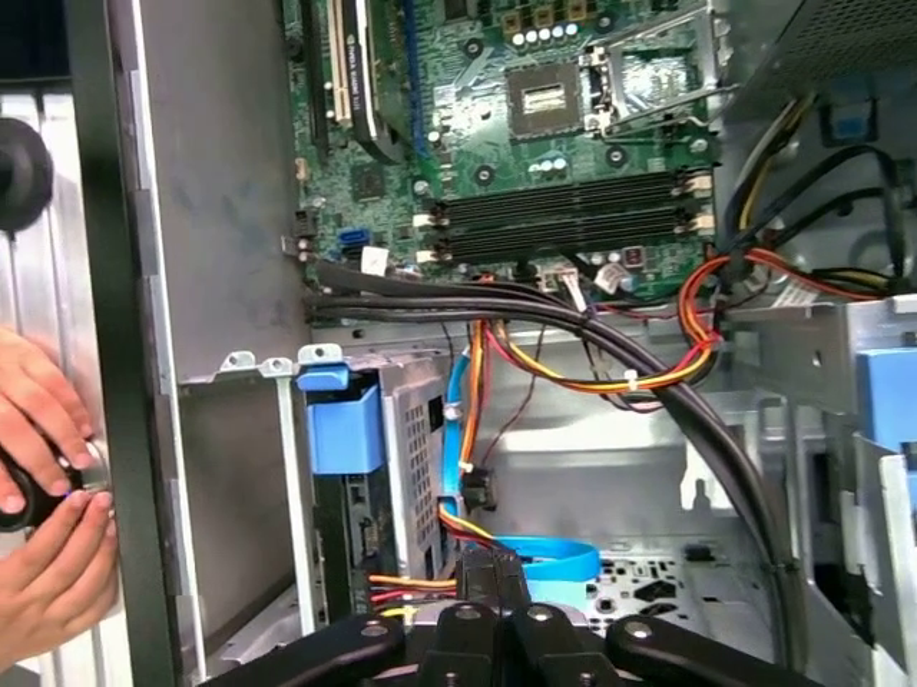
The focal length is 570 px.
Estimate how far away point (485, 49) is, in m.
0.328
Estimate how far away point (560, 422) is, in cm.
34.4
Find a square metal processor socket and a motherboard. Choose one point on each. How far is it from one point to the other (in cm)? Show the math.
Square metal processor socket: pixel (542, 92), depth: about 32.0 cm
Motherboard: pixel (526, 142), depth: about 32.4 cm
Gap across the image: about 2.9 cm
Depth gap = 32.4 - 32.0 = 0.4 cm
Distance = sqrt(gap across the image^2 + depth gap^2) = sqrt(2.9^2 + 0.4^2) = 2.9 cm
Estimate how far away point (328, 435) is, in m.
0.206
